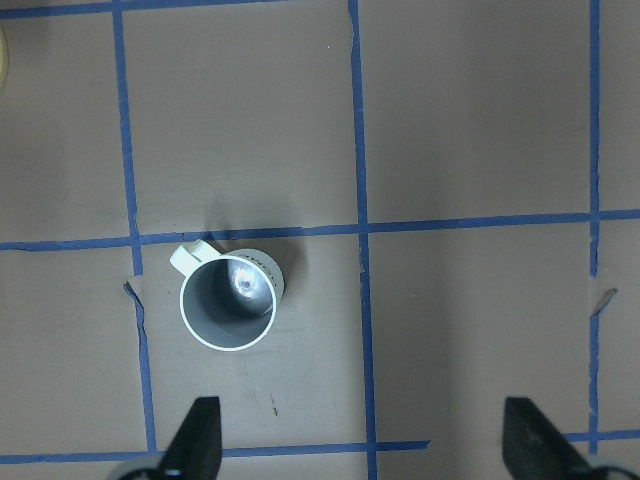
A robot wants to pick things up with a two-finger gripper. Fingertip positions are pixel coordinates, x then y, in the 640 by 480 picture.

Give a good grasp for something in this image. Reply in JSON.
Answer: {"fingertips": [[183, 278], [279, 269]]}

